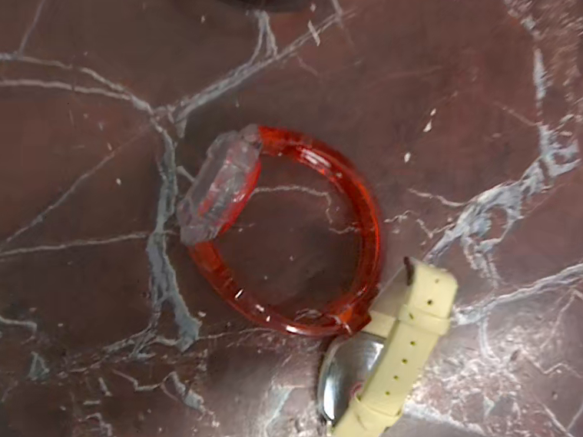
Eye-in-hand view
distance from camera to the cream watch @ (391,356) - 7 inches
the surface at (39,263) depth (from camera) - 8 inches
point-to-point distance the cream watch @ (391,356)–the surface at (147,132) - 5 inches
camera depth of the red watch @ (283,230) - 8 inches
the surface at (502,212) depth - 8 inches
